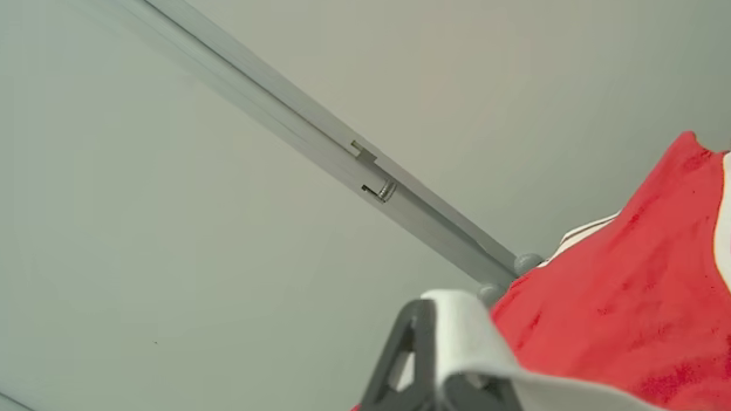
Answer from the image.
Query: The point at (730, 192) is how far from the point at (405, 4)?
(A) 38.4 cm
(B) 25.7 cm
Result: (A) 38.4 cm
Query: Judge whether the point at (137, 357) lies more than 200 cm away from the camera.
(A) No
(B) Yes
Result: (A) No
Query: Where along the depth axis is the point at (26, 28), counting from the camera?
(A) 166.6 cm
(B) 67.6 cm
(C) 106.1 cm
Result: (B) 67.6 cm
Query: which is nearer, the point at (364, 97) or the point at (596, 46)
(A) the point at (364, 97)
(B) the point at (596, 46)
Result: (B) the point at (596, 46)
